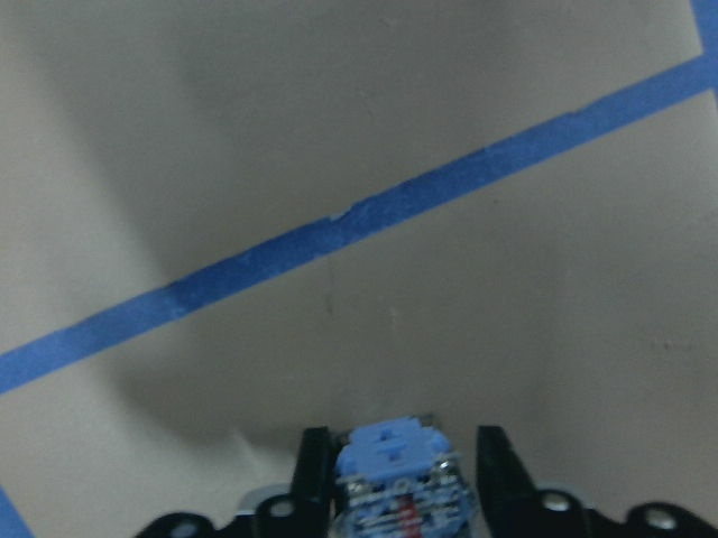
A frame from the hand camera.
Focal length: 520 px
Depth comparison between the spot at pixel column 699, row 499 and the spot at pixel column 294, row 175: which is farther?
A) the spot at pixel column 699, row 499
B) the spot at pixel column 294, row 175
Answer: A
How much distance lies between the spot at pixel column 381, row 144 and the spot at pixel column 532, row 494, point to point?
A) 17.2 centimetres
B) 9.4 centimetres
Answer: B
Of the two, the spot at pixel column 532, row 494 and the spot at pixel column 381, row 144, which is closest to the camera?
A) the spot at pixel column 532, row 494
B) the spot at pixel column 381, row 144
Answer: A
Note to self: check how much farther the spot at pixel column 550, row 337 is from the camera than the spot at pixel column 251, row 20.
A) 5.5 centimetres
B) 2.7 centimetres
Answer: B
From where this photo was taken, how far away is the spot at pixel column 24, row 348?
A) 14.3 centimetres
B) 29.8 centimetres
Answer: A
